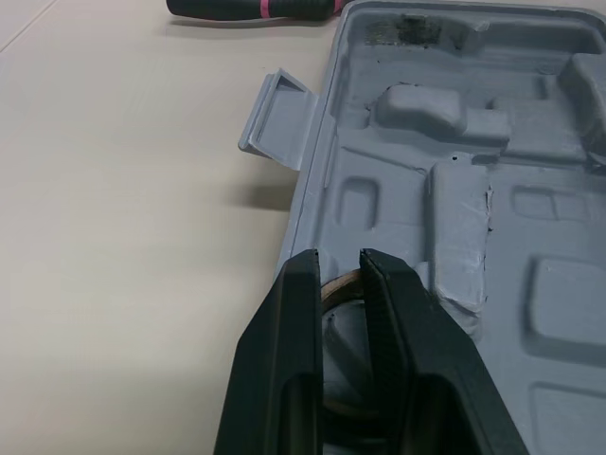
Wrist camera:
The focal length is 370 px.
Estimate the true distance between the surface at (300, 45) and the tape roll @ (340, 281). I need it in cm. Roughly is fine. Use a full sentence.
The actual distance between the surface at (300, 45) and the tape roll @ (340, 281) is close to 14 cm.
Estimate the true distance between the surface at (222, 210) and the surface at (216, 187). I need it in cm. Roughly is fine. Use a full sentence.
The actual distance between the surface at (222, 210) and the surface at (216, 187) is close to 1 cm.
Estimate the true distance between the surface at (8, 58) and the surface at (438, 257). I need it in cm. Roughly is fine. Use a full sentence.
The actual distance between the surface at (8, 58) and the surface at (438, 257) is close to 24 cm.
Work out how far the tape roll @ (340, 281) is from the camera's viewpoint. I need it in cm. Roughly is fine. Use a full sentence.
Looking through the camera, the tape roll @ (340, 281) is about 10 cm away.
What is the depth value of the surface at (300, 45), in cm? Roughly is fine. Use a full sentence.
Looking through the camera, the surface at (300, 45) is about 19 cm away.
